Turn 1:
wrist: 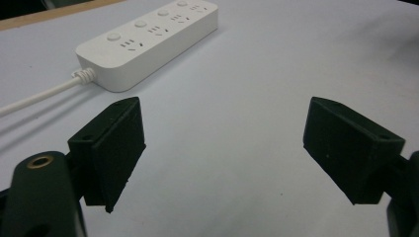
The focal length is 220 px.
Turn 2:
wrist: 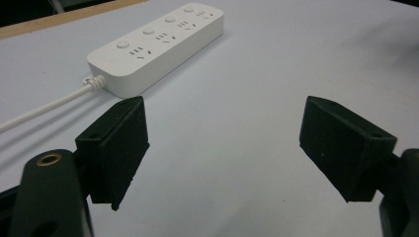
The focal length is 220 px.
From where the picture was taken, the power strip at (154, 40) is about 10.3 inches away.
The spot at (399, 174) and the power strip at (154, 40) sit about 10.2 inches from each other.
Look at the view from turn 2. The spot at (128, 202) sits 6.5 inches from the camera.
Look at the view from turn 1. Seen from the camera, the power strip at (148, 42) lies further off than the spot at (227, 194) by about 3.4 inches.
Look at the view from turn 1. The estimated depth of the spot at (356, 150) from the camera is 2.9 inches.
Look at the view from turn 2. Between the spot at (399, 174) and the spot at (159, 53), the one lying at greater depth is the spot at (159, 53).
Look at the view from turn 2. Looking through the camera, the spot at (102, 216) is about 6.2 inches away.
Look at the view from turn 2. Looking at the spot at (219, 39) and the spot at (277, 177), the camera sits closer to the spot at (277, 177).
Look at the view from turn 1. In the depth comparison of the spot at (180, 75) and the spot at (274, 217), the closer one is the spot at (274, 217).
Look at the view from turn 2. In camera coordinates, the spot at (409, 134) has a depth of 8.3 inches.
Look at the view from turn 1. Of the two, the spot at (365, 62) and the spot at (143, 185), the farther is the spot at (365, 62).
